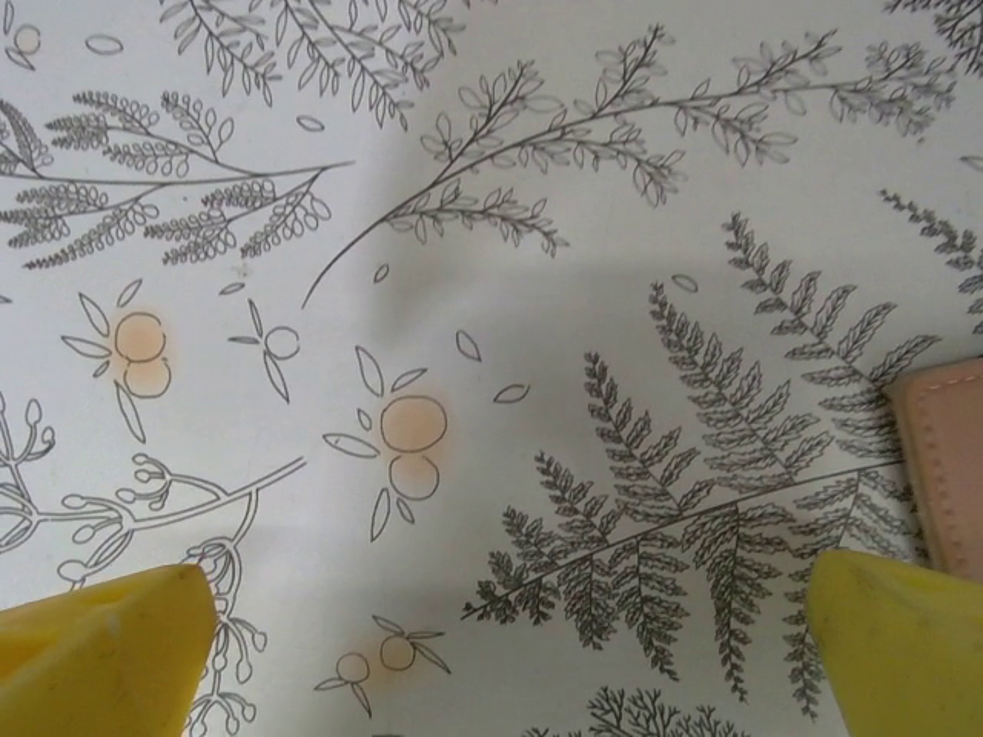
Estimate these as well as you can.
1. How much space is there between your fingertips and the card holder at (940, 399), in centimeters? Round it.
8 cm
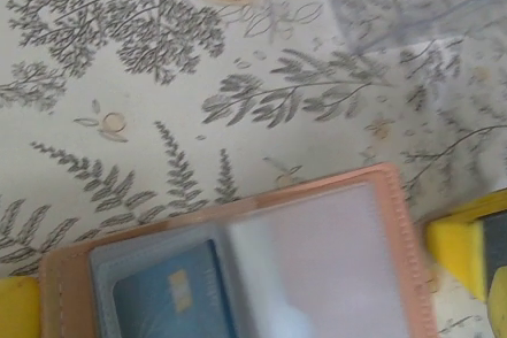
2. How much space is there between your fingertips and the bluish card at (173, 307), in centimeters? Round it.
3 cm
